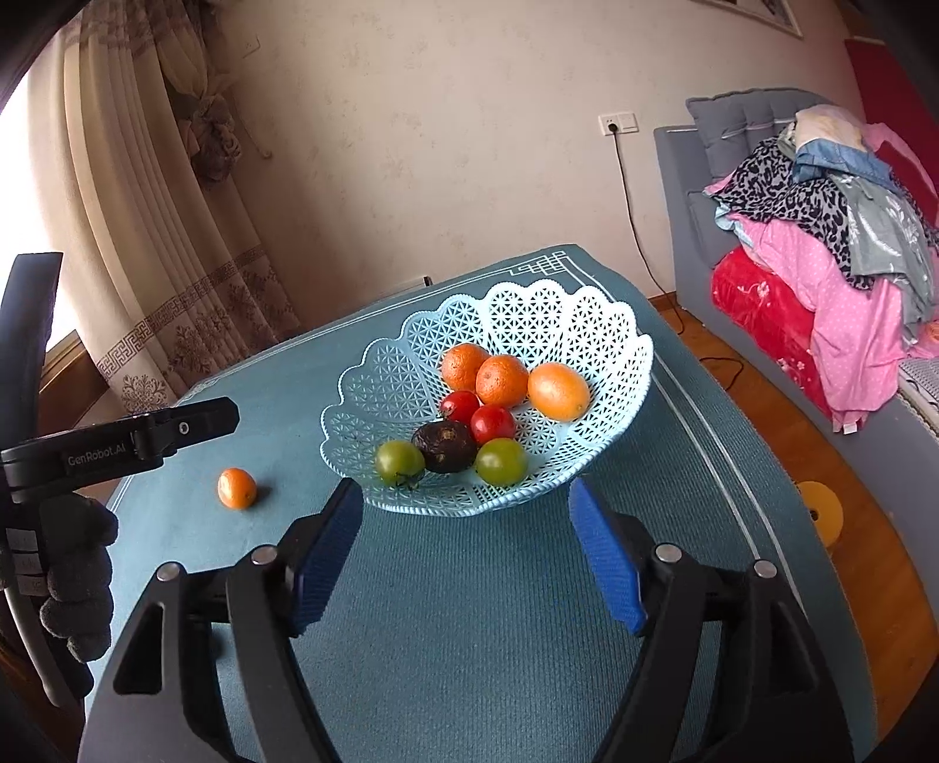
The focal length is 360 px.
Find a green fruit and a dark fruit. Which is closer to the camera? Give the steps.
Green fruit: pixel (500, 459), depth ≈ 19.5 cm
Dark fruit: pixel (448, 446), depth ≈ 21.8 cm
Compare the depths: 19.5 < 21.8
Closer: green fruit
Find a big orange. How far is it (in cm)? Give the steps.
Pixel: (558, 390)
Endpoints: (535, 368), (581, 415)
Apparent span = √((581 − 535)² + (415 − 368)²) = 66 px
True span ≈ 4.3 cm
Depth = focal length × true span / apparent span = 360 × 4.3 / 66 = 23.5 cm
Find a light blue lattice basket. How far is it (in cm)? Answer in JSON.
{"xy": [392, 393], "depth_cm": 28.5}
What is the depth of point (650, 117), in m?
1.056
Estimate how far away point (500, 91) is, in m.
1.018
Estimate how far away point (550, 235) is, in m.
1.365
